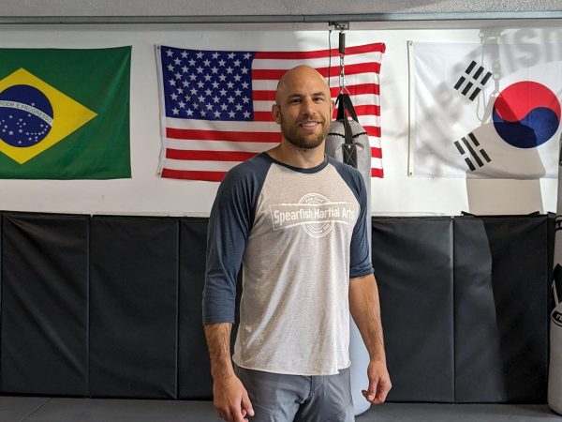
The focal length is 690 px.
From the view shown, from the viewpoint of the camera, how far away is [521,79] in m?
4.80

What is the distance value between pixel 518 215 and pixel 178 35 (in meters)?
2.65

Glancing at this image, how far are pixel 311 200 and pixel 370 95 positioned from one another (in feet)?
10.0

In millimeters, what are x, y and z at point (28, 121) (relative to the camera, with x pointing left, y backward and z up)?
(1791, -4922, 635)

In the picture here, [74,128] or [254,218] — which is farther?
[74,128]

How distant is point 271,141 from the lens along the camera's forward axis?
4832 millimetres

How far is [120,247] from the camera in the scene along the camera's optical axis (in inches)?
180

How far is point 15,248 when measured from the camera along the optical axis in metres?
4.62

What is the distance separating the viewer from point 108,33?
4.92 meters

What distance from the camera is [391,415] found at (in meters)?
4.26

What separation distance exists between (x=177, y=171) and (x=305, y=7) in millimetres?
1430

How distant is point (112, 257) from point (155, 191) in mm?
588

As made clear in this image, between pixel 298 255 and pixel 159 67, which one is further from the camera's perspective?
pixel 159 67

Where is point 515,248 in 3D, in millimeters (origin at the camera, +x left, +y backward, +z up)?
(-1532, -4531, -248)

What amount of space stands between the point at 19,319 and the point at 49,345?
0.27 m

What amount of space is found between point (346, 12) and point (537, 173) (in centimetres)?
171

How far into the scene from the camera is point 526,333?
4504 mm

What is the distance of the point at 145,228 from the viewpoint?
15.0ft

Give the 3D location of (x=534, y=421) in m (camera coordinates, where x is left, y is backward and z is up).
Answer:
(-1.51, -4.12, -1.25)

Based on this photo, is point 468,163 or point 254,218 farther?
point 468,163

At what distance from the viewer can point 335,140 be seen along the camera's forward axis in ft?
13.7
